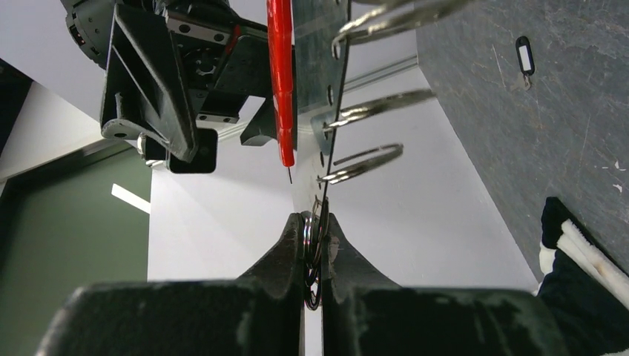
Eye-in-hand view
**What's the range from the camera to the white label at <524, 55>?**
38.7 centimetres.

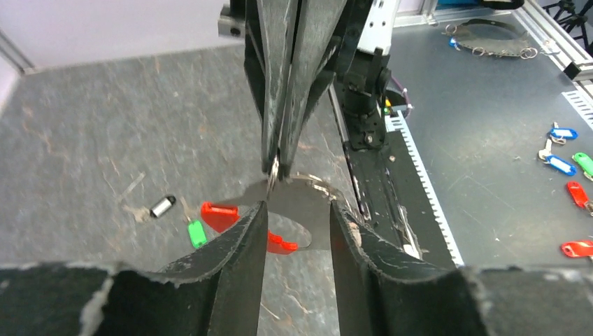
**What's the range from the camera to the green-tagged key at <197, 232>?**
48.2 centimetres.

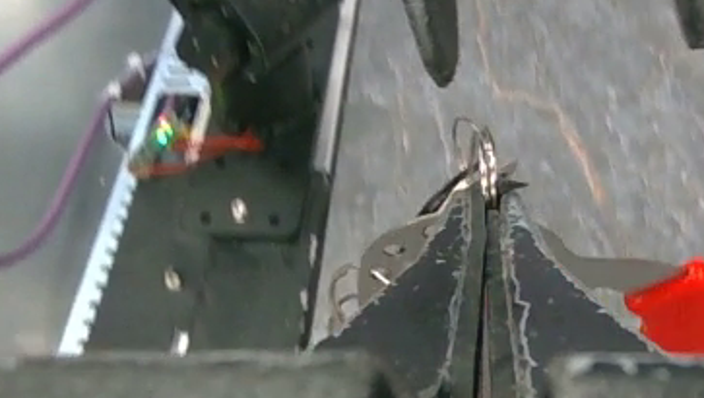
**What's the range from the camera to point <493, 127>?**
54.2 centimetres.

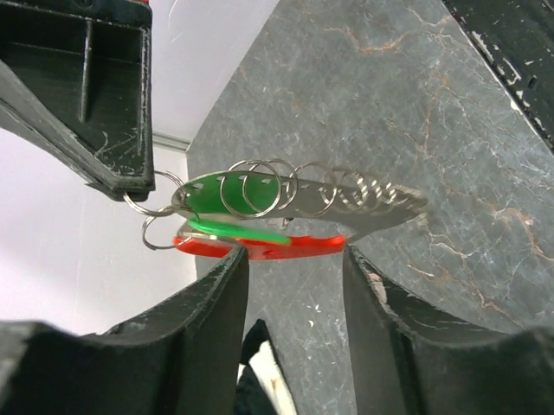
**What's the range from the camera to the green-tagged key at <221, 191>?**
14.9 centimetres.

